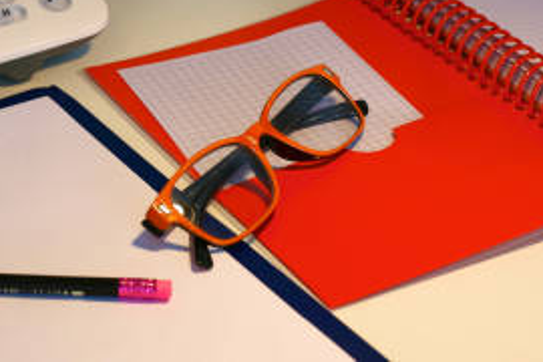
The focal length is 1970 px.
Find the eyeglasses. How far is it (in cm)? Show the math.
Position in the image: (246, 159)
Edges: (155, 234), (348, 93)
Size in pixels = √((348 - 155)² + (234 - 93)²) = 239 px
Physical size ≈ 9.9 cm
Distance = focal length × physical size / size in pixels = 1970 × 9.9 / 239 = 81.6 cm
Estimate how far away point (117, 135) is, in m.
0.837
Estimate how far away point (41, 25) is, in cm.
86.7
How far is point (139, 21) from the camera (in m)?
0.929
